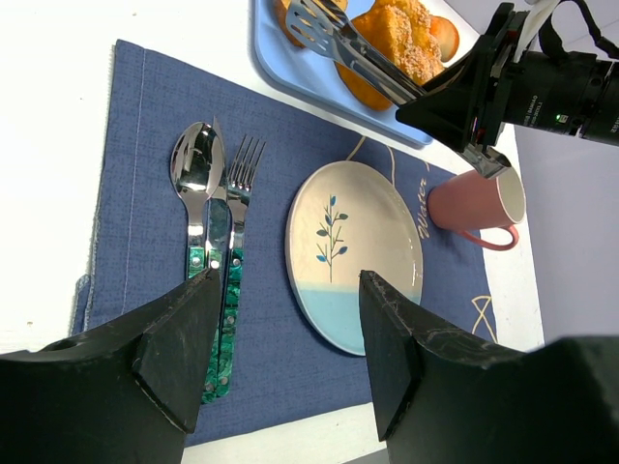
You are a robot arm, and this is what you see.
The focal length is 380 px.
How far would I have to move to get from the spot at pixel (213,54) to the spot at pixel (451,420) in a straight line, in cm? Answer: 35.7 centimetres
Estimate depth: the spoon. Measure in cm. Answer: 29.3 centimetres
